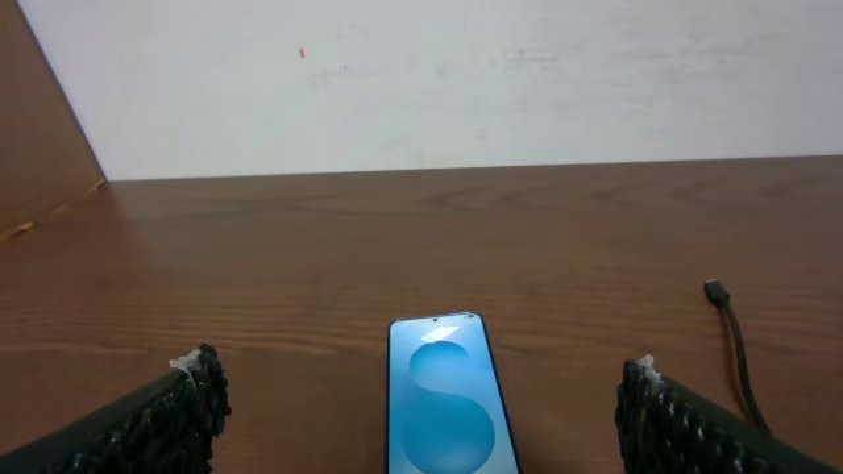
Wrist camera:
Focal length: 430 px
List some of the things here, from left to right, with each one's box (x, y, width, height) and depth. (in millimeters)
1. blue screen smartphone: [386, 312, 134, 162]; 262 mm
2. black cable: [703, 279, 68, 154]; 342 mm

